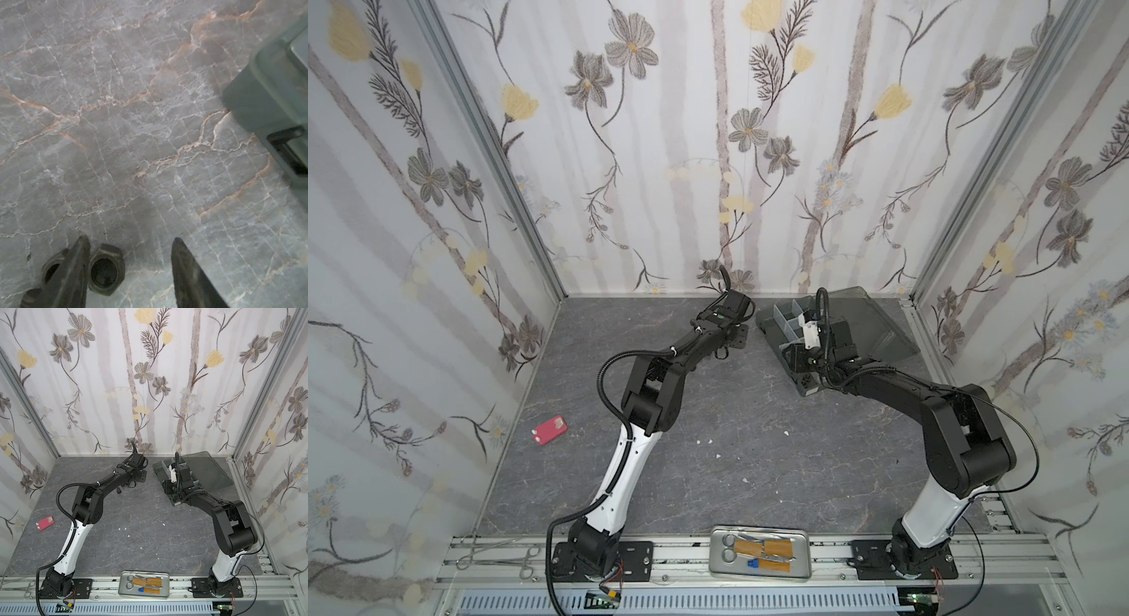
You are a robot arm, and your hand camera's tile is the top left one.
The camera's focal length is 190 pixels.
closest to fingertips? the organizer box at (290, 96) / the dark hex nut at (106, 269)
Of the dark hex nut at (106, 269) and the organizer box at (290, 96), the fingertips are closer to the dark hex nut.

